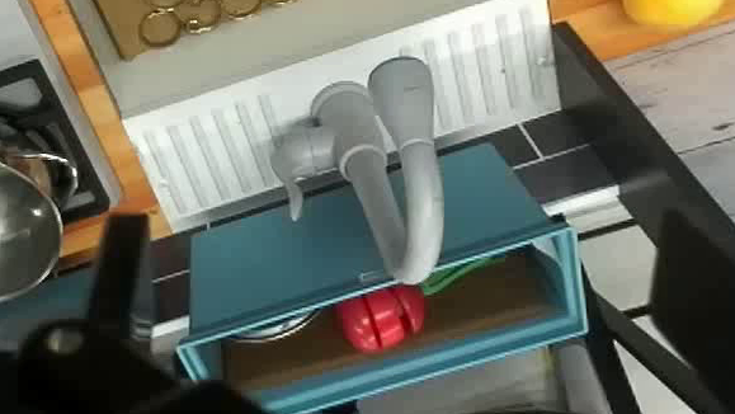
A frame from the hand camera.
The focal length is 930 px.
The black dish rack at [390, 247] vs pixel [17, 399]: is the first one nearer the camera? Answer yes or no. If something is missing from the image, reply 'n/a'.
n/a
Which is the more distant of pixel [438, 254] and pixel [672, 221]?
pixel [438, 254]
Please report the distance between the lens and pixel [569, 249].
62.4 centimetres
Locate the tap nozzle and estimate the distance from the camera (centimetres). If something is missing from the image, reply 'n/a'.
[371, 186], 62.9 centimetres
